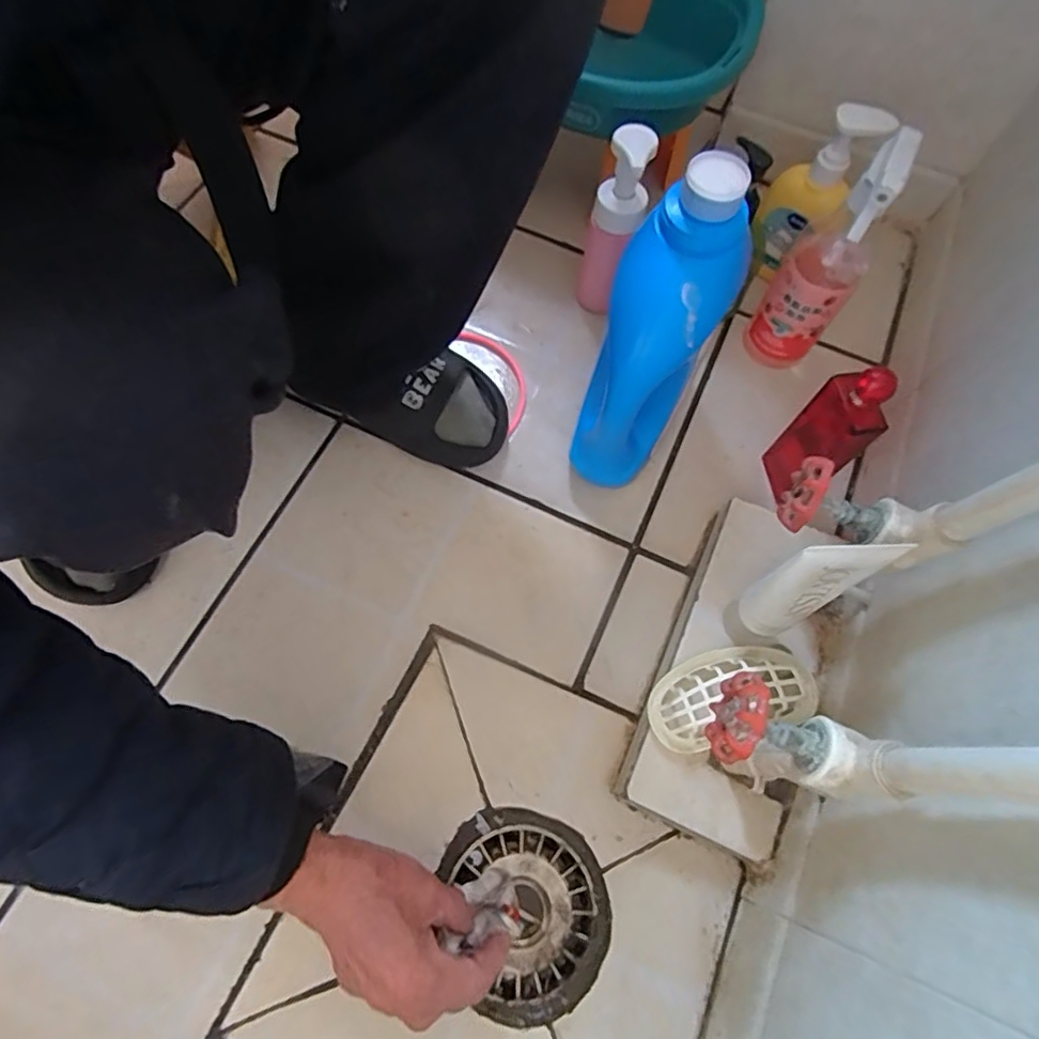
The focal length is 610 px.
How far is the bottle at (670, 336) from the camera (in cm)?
47.8
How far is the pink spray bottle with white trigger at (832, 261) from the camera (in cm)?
53.7
